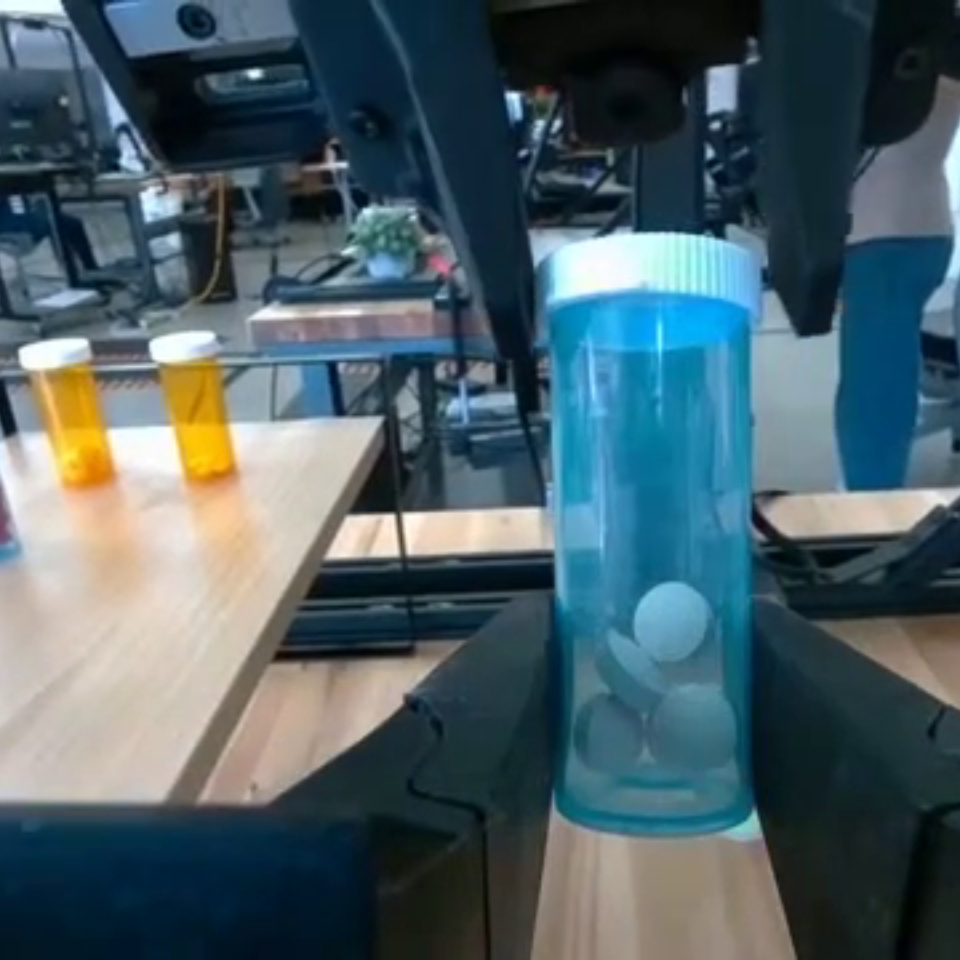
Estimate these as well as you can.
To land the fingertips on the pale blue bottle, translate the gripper 0.003 m to the left, 0.020 m up and 0.014 m back.
